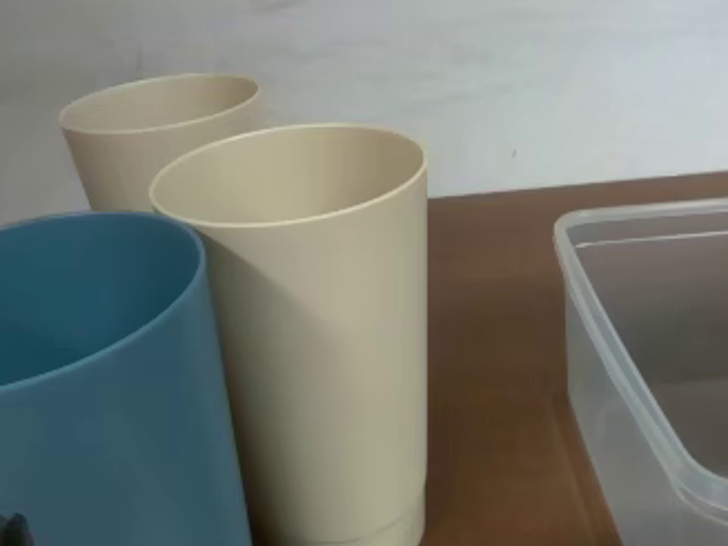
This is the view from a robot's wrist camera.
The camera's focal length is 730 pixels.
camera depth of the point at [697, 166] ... 25.3in
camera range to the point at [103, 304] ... 9.6in
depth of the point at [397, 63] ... 23.5in
